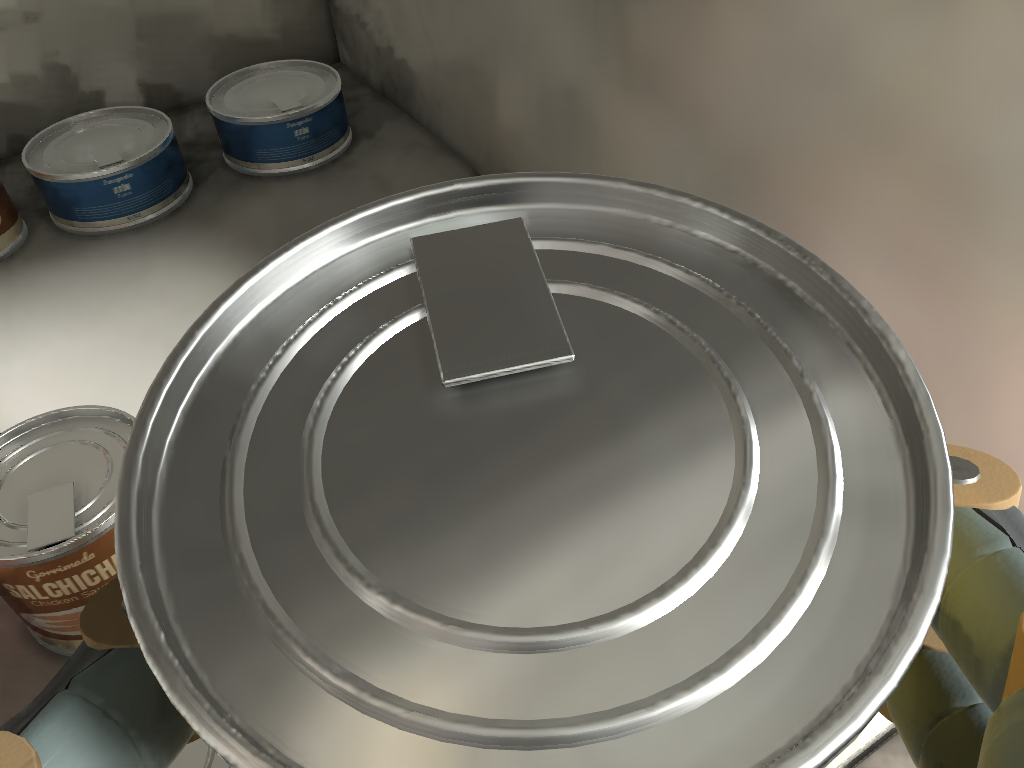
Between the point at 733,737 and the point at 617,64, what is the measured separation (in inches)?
13.09

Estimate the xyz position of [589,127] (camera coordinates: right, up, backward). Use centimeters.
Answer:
(3.6, 12.0, -38.9)

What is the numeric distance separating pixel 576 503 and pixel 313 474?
0.025 meters

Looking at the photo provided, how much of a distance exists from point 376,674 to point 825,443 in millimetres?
46

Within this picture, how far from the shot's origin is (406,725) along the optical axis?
0.064m

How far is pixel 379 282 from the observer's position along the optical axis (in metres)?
0.097

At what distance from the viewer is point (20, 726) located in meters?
0.081

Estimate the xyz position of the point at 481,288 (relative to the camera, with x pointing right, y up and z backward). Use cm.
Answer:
(-0.3, 1.1, -9.3)

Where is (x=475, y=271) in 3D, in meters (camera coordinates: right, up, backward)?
(-0.004, 0.013, -0.095)

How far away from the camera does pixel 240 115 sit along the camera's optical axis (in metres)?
0.512

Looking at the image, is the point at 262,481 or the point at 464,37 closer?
the point at 262,481

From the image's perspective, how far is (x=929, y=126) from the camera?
0.782 feet

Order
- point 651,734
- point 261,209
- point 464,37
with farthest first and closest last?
point 261,209 > point 464,37 > point 651,734

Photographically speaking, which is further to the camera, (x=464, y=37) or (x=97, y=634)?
(x=464, y=37)

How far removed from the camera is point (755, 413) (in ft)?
0.269

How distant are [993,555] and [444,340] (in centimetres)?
5.7

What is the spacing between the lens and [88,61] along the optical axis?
22.07 inches

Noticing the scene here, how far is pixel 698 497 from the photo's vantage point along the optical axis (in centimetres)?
7.6

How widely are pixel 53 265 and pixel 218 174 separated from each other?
117mm

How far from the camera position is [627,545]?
0.241ft

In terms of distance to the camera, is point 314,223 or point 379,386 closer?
point 379,386

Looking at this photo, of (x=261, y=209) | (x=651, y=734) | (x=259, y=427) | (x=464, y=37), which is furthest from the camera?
(x=261, y=209)

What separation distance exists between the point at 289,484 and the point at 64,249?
0.474 meters
